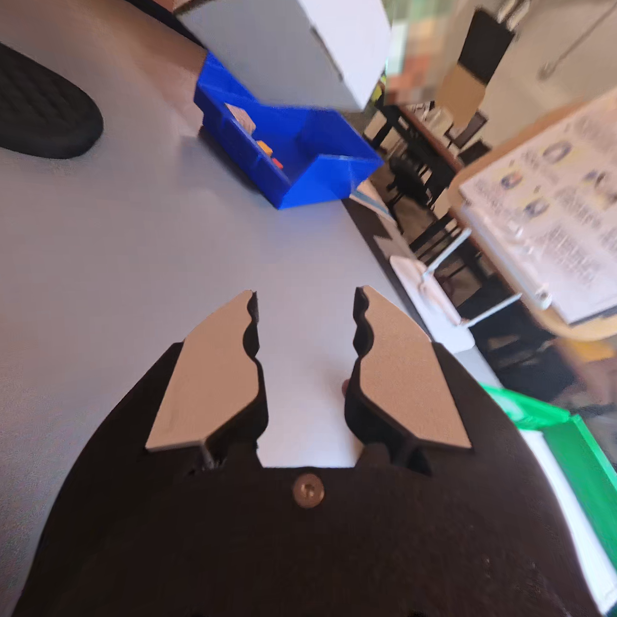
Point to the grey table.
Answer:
(133, 267)

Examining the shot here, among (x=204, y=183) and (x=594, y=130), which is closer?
(x=204, y=183)

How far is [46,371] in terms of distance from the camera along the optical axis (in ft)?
0.505

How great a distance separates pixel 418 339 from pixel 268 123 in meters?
0.571

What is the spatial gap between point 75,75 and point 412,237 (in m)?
3.408

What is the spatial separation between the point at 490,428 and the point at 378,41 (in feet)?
0.914

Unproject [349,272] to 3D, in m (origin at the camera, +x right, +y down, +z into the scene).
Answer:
(0.066, -0.058, 0.422)

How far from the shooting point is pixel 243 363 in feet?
0.271

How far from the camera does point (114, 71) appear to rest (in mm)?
352

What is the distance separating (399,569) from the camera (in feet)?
0.133

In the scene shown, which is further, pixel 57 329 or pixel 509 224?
pixel 509 224

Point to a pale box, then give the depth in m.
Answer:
(300, 43), 0.185 m

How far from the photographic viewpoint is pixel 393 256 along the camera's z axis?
0.559 meters

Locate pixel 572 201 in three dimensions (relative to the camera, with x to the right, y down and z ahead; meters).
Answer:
(0.397, -0.162, 0.389)

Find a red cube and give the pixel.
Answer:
(277,163)

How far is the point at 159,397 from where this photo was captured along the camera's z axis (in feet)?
0.235

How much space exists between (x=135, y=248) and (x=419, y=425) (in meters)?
0.259

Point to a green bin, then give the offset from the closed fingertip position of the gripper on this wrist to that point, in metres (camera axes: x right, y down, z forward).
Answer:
[534,414], offset (0.276, 0.137, 0.172)

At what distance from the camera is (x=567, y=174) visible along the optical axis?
1.310 feet

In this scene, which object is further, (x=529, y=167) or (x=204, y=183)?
(x=529, y=167)

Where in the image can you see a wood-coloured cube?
(240, 117)

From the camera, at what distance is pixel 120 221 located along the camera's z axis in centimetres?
23.6

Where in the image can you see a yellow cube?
(265, 147)
